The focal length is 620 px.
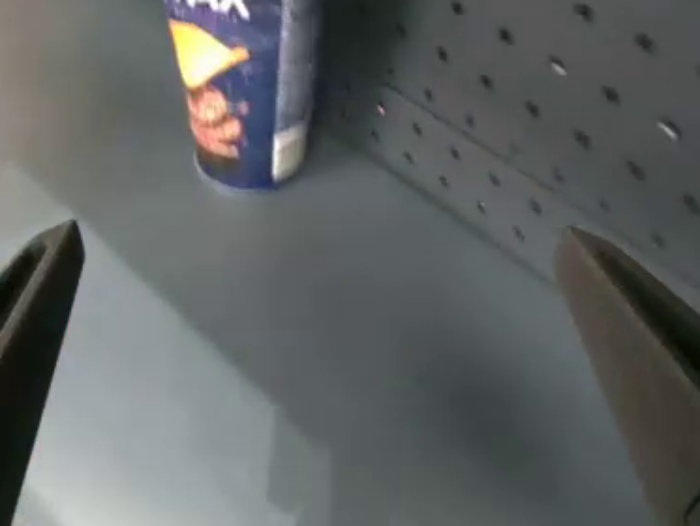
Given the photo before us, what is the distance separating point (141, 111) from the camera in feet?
1.294

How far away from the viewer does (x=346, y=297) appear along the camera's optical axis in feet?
1.133

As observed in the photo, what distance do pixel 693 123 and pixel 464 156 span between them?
0.111m

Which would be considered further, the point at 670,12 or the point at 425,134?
the point at 425,134

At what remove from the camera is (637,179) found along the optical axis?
0.283m

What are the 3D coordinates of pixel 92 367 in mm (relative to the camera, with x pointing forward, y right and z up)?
(307, -134, -54)

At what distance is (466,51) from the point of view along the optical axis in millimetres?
292

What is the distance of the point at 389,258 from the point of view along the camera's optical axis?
0.360 metres

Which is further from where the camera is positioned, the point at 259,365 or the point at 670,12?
the point at 259,365

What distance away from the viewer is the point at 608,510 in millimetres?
306

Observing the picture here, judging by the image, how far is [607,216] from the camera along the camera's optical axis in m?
0.307

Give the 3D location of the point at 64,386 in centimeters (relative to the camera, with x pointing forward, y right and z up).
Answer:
(30.0, -14.6, -6.3)

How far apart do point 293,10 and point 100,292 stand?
182mm

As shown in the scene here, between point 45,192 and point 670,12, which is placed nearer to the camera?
point 670,12

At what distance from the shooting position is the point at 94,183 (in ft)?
1.184

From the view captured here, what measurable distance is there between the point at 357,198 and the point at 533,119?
0.117 meters

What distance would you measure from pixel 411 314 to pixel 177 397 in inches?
5.26

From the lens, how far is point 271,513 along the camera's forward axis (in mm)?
285

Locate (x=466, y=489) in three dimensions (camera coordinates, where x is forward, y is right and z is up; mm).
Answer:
(302, 55, -109)

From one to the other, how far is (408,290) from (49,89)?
27.2cm

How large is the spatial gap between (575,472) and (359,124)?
0.219m
